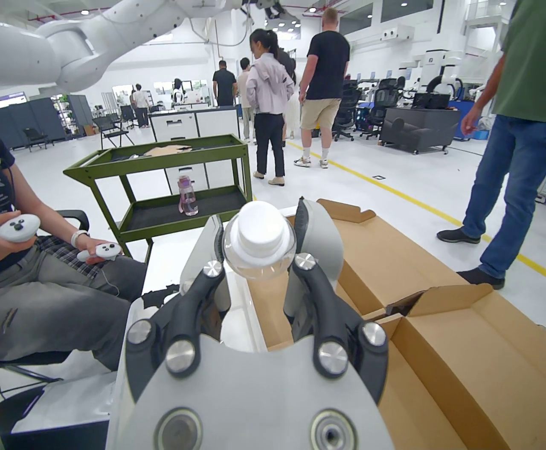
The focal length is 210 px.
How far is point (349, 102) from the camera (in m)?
3.762
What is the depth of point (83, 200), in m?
2.288
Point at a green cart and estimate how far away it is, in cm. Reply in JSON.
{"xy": [150, 217], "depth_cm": 112.7}
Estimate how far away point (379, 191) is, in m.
2.040
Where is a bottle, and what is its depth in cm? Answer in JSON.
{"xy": [188, 206], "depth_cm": 112.1}
